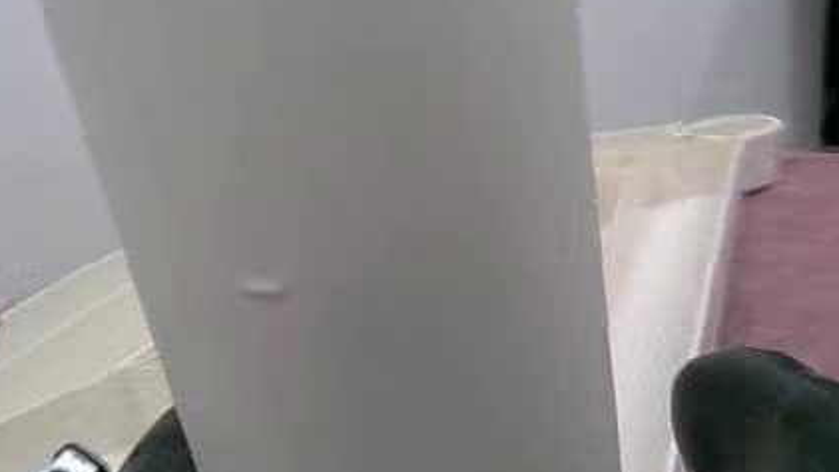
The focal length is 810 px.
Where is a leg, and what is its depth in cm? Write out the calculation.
Position in the image: (369, 281)
Edge pixels: (151, 326), (601, 284)
Span in the image = sqrt((601 - 151)^2 + (326 - 284)^2) = 452 px
Physical span ≈ 3.6 cm
Depth = focal length * physical span / span in the image = 810 * 3.6 / 452 = 6.5 cm
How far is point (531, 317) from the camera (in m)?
0.061
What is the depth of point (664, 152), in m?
0.466
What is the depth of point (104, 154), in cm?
6.4
